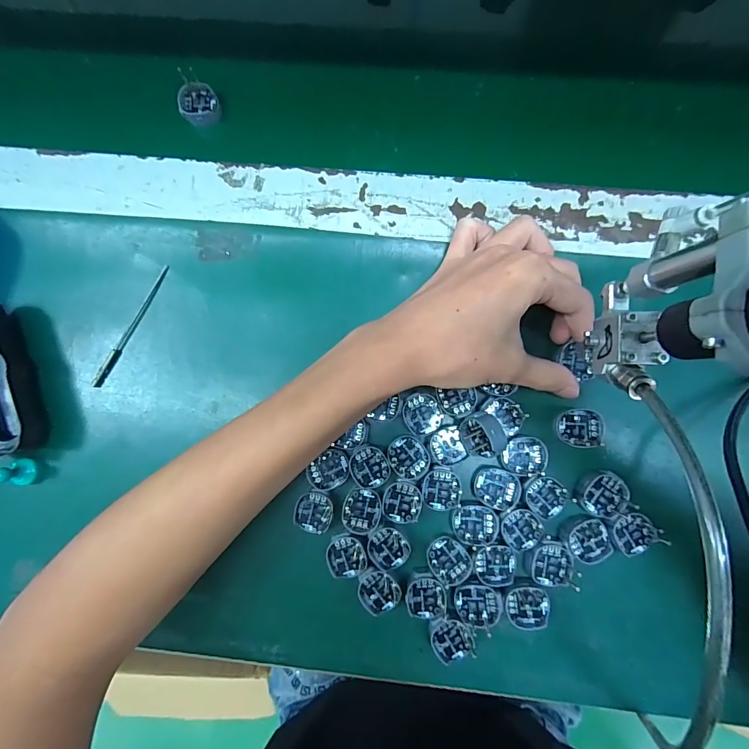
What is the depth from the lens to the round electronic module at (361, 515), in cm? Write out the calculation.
Opposite edges: (361, 488), (361, 535)
Physical size across the line of sight ≈ 3.1 cm
Size in pixels = 535 - 488 = 47 px
Focal length ≈ 370 px
Depth = focal length * physical size / size in pixels = 370 * 3.1 / 47 = 24.4 cm
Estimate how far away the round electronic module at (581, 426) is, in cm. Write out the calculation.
Opposite edges: (554, 428), (603, 428)
Physical size across the line of sight ≈ 3.2 cm
Size in pixels = 603 - 554 = 49 px
Depth = focal length * physical size / size in pixels = 370 * 3.2 / 49 = 24.2 cm
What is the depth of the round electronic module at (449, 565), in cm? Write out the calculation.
Opposite edges: (435, 539), (463, 582)
Physical size across the line of sight ≈ 3.3 cm
Size in pixels = sqrt((463 - 435)^2 + (582 - 539)^2) = 51 px
Depth = focal length * physical size / size in pixels = 370 * 3.3 / 51 = 23.9 cm
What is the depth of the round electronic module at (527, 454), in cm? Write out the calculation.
Opposite edges: (499, 457), (548, 457)
Physical size across the line of sight ≈ 3.2 cm
Size in pixels = 548 - 499 = 49 px
Depth = focal length * physical size / size in pixels = 370 * 3.2 / 49 = 24.2 cm
